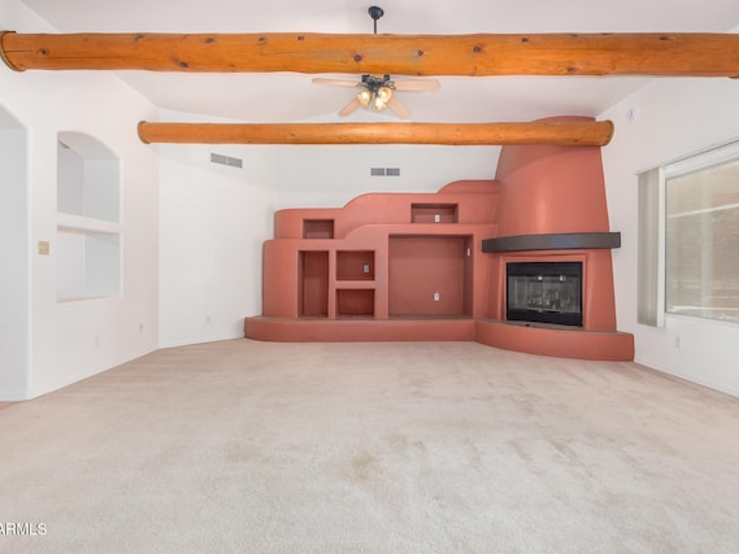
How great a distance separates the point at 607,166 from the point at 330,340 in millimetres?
4827

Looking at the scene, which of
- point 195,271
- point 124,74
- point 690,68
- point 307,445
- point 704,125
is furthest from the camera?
point 195,271

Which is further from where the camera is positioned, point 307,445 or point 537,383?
point 537,383

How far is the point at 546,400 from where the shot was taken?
11.3ft

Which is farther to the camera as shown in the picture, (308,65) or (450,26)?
(450,26)

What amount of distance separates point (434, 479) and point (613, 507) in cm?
87

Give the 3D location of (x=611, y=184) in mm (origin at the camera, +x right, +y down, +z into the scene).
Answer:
(3336, -1275, 5263)

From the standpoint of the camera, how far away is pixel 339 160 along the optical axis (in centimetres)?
737

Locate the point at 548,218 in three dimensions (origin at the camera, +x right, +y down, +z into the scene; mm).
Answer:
(2648, -866, 5631)

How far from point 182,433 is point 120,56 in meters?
3.08

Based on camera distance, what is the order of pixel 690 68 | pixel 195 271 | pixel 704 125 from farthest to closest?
pixel 195 271 → pixel 704 125 → pixel 690 68

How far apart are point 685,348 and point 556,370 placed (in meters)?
1.34

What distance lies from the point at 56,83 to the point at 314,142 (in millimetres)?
2816

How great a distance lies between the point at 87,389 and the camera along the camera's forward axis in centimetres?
373

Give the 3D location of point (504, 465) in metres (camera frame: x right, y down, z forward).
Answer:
(0.81, 1.12, 2.28)

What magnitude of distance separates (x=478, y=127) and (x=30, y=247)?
5.20 meters

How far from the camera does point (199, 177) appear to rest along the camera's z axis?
6211 millimetres

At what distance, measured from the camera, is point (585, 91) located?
194 inches

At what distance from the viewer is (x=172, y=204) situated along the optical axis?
19.2 feet

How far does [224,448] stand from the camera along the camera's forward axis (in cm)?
248

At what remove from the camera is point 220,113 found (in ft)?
20.6

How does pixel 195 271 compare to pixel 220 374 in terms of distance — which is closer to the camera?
pixel 220 374

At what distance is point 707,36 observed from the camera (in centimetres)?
315
